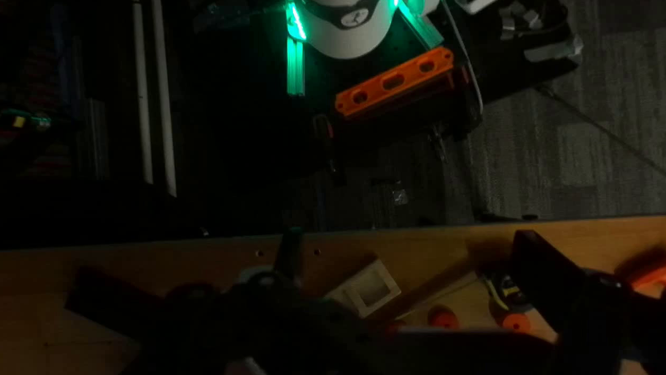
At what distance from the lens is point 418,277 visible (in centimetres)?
53.1

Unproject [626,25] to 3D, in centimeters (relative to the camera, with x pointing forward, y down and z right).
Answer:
(130.8, -54.4, 98.8)

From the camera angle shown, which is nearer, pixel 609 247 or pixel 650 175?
pixel 609 247

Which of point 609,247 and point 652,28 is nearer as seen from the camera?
point 609,247

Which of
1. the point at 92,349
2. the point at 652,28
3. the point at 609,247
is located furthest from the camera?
the point at 652,28

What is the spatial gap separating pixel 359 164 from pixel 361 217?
7.47 inches

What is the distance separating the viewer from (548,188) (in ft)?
4.388

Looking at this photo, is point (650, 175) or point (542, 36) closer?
point (542, 36)

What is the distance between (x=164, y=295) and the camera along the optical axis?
0.567 m

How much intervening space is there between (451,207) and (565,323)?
133.5cm

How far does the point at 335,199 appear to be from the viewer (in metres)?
1.411

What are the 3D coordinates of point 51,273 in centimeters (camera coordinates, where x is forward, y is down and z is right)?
(58.2, 12.8, -41.9)

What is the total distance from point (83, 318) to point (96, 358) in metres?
0.062

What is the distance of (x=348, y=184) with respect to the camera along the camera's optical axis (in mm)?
1405

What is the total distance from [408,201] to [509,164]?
368 mm

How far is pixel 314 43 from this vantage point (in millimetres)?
580

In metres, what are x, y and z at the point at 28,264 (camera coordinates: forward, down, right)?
(0.585, 0.116, -0.455)

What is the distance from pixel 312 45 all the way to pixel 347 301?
38.3 cm

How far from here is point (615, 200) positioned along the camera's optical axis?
1.314 m

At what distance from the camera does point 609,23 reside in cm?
131.4

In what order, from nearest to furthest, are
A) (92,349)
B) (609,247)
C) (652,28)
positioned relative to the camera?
(609,247), (92,349), (652,28)

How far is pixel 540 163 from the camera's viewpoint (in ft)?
4.396

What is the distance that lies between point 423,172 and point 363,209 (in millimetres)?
250
